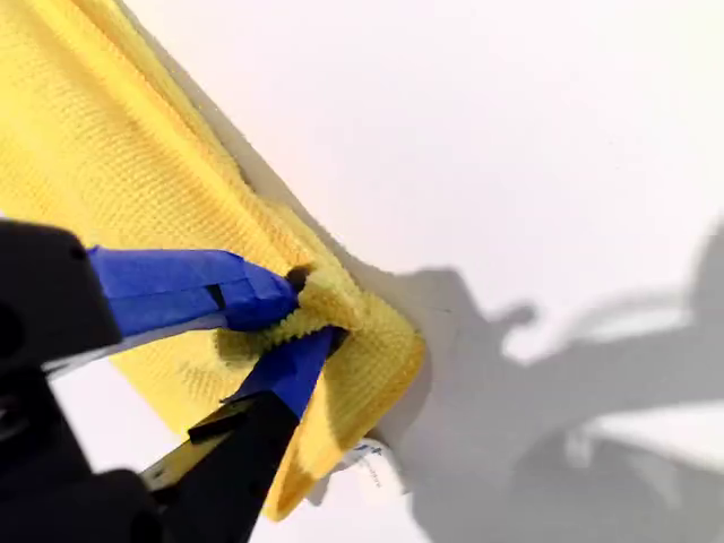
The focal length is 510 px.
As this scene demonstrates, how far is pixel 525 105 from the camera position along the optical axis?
121 mm

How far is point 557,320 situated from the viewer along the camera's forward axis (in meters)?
0.128

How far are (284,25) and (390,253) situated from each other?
0.071 metres

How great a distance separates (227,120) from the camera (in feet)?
0.525

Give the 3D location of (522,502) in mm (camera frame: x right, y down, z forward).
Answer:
(44, 66, 146)

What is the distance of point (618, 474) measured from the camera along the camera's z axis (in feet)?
0.427

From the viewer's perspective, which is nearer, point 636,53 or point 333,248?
point 636,53

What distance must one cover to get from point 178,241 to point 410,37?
0.278ft

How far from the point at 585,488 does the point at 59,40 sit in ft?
0.657

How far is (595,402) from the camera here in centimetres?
12.8

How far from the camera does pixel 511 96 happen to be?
0.400 feet

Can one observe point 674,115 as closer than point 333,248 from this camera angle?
Yes

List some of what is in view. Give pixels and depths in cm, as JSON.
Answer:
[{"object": "towel", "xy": [102, 126], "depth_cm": 15.3}]

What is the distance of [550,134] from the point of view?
0.394ft

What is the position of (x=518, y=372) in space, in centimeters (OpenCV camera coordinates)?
(4.0, 2.7, 13.6)

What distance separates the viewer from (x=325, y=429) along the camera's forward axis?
143mm
